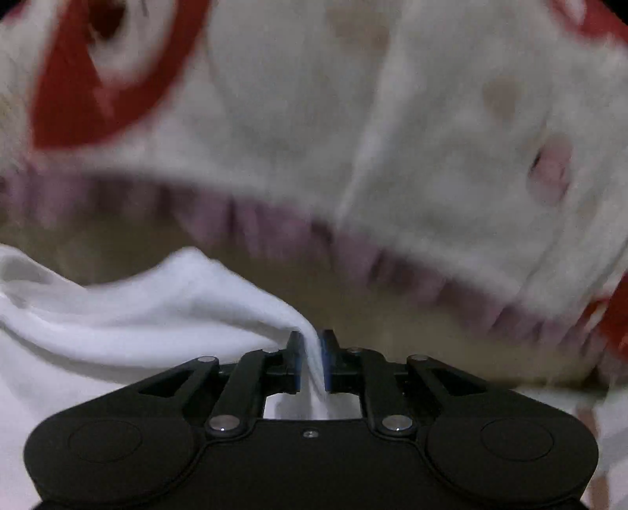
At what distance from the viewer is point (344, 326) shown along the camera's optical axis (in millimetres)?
287

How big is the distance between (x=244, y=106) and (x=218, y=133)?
0.091 feet

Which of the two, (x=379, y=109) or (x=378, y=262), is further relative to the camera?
(x=378, y=262)

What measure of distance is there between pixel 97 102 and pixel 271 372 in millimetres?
239

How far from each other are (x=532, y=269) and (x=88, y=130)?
0.39 m

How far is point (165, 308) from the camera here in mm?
153

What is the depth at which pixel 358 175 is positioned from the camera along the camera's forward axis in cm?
19.2

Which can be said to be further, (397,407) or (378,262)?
(378,262)

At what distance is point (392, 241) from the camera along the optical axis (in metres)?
0.22

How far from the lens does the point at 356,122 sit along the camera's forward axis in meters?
0.17

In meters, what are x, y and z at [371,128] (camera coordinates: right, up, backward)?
(0.040, 0.094, -0.171)

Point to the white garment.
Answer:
(157, 306)

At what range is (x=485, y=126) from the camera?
0.499ft

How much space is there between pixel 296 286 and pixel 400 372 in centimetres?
18.6

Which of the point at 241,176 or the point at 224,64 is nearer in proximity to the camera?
the point at 224,64

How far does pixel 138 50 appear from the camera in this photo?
14.5 cm

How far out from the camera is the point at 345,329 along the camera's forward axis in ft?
0.95

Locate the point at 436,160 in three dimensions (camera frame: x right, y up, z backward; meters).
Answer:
(0.085, 0.076, -0.175)
